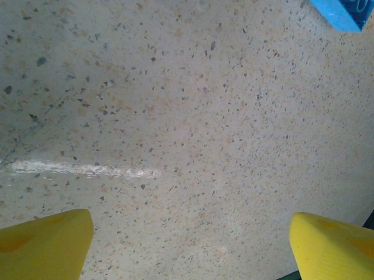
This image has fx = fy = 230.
Relative to the hand, does the blue brick at (x=343, y=12) fall on the left or right?

right

Advance the TCP 6.3 cm along its approach direction: would it remain short of the blue brick at (x=343, y=12)? (Y/N)

Y

In the tool frame, what's the up/down move from the current aim to the blue brick at (x=343, y=12) (centimeters)? Use signs: + is down.

-8.1

